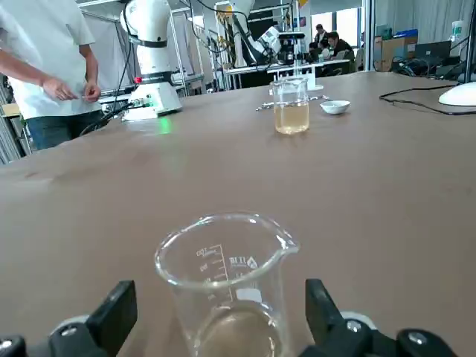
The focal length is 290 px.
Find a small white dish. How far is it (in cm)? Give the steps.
Pixel: (332, 107)
Edges: (321, 107), (347, 107)
Span in pixels = 347 - 321 = 26 px
Physical span ≈ 5.9 cm
Depth = focal length * physical span / span in pixels = 290 * 5.9 / 26 = 65.8 cm
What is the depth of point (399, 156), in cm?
39.2
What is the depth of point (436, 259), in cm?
20.1
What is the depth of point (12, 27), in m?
1.153
